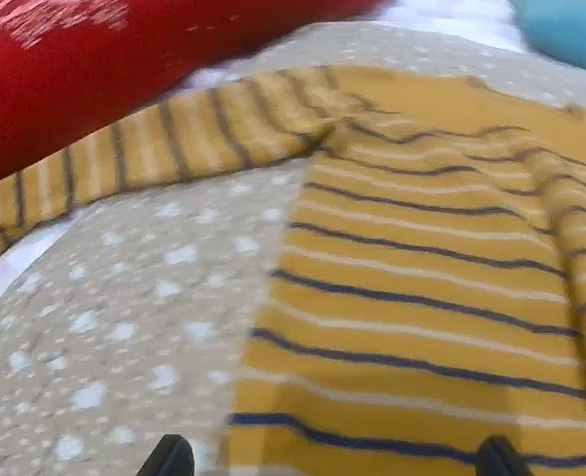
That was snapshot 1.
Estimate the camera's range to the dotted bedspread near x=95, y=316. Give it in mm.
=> 201
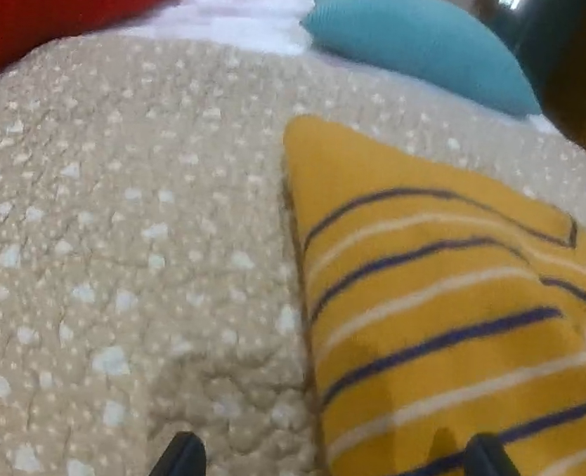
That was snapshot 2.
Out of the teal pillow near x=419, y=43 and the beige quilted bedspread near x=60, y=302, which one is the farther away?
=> teal pillow
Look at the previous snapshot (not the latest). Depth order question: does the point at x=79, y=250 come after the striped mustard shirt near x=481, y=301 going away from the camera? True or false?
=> True.
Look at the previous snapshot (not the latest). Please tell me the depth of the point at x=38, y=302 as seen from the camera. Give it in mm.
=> 211
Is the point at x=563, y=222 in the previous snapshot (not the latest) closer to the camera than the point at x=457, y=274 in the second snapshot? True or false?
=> False.
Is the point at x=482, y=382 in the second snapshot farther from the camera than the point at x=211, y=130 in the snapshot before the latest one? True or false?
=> False.
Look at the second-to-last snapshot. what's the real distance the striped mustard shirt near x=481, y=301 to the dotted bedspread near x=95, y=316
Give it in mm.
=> 194
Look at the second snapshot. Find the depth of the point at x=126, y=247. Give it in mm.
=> 249
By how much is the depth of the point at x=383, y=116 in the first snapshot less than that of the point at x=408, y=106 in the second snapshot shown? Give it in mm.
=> 171
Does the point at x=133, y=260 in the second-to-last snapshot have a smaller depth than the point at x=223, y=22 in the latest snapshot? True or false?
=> True.
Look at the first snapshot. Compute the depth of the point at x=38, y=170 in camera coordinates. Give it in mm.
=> 287
